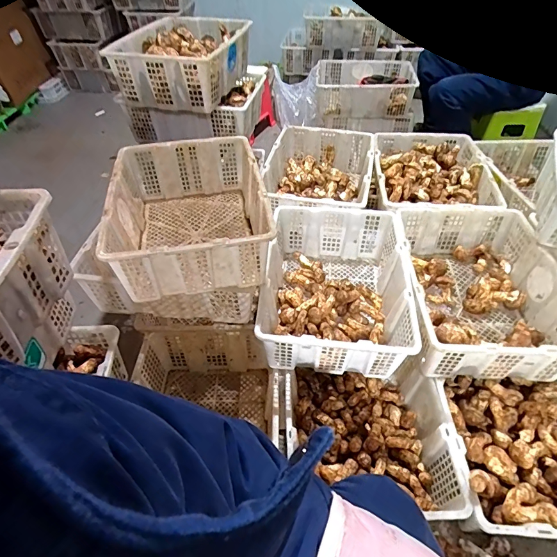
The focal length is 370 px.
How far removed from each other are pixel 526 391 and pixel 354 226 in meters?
0.622

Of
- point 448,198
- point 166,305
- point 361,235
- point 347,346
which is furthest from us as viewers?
point 448,198

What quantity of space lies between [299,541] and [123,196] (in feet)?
2.855

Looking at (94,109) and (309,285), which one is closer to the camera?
(309,285)

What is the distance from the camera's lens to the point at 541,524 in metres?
0.698

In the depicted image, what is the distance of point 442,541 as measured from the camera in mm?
813

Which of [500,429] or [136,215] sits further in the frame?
[136,215]

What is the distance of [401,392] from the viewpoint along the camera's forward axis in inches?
40.67

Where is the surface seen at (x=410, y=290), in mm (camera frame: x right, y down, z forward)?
(309, 29, 875)

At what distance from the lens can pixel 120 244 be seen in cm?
83.2

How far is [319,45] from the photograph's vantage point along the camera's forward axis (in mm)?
2304

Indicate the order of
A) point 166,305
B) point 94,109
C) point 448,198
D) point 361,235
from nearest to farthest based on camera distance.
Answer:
1. point 166,305
2. point 361,235
3. point 448,198
4. point 94,109

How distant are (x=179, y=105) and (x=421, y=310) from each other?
0.970 meters

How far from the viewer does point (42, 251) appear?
0.604 m

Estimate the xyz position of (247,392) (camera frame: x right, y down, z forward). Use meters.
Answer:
(-0.088, 0.322, 1.059)

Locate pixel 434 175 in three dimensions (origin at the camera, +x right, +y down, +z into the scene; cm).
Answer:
(55.2, -36.4, 132.3)

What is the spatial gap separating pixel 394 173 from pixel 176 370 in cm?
98.9

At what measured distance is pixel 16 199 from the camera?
595 millimetres

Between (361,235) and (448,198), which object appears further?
(448,198)

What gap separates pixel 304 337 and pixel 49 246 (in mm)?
506

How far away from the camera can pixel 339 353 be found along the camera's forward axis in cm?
83.2

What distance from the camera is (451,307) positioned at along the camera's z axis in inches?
40.82

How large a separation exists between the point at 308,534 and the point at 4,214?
65.8 centimetres
